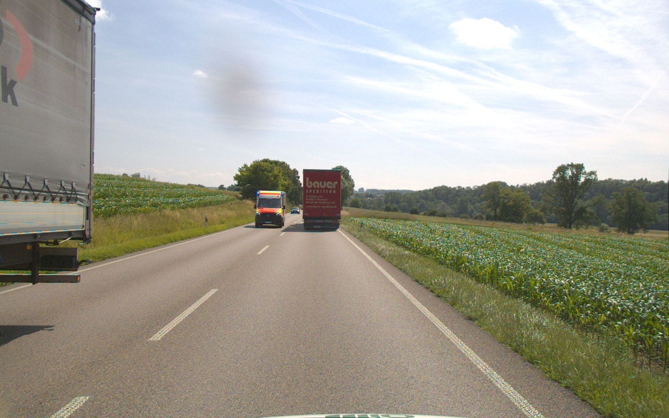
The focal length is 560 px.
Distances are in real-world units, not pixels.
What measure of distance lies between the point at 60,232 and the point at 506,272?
13579 mm

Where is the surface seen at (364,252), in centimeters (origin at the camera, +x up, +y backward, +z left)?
(-155, -1941, -85)

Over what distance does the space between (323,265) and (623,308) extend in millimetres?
7316

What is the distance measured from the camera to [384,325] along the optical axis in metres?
7.35

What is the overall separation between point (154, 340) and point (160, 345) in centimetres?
35

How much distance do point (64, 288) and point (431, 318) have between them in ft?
22.7

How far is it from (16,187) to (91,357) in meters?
1.79

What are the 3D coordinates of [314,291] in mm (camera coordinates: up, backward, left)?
(-1492, -10284, 471)

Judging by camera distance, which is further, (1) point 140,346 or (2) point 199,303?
(2) point 199,303

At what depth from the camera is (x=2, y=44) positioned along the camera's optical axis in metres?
5.39

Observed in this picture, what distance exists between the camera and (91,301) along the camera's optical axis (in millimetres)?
9101

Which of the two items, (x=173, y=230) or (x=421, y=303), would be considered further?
(x=173, y=230)

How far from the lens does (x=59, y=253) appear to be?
25.9 ft

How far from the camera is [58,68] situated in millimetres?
6565

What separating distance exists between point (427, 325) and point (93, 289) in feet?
21.1

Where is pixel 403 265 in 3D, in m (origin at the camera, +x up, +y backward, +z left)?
(-1.45, -14.39, -1.62)

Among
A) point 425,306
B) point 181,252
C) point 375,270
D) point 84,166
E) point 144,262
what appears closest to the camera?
point 84,166

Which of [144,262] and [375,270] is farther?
[144,262]

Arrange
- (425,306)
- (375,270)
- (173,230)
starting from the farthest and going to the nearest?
(173,230) > (375,270) > (425,306)

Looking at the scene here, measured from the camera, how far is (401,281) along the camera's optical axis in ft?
38.9

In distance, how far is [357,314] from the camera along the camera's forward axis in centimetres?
816

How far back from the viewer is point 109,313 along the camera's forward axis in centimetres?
818

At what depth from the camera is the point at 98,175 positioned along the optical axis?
7764 millimetres
